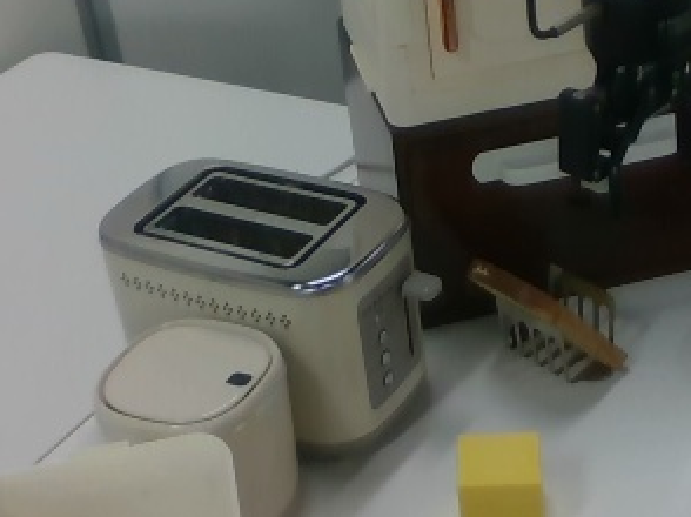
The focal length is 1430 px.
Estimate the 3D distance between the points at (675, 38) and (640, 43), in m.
0.023
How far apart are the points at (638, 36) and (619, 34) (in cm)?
1.2
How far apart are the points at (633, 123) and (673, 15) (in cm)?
7.9
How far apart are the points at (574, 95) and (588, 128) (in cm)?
2.3
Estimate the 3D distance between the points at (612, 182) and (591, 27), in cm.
10.7
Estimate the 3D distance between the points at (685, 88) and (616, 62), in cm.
7.2
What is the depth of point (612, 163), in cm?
94.2
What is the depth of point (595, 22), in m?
0.910
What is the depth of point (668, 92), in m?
0.961
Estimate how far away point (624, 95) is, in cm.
92.7
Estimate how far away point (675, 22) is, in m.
0.897
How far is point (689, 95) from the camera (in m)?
0.969
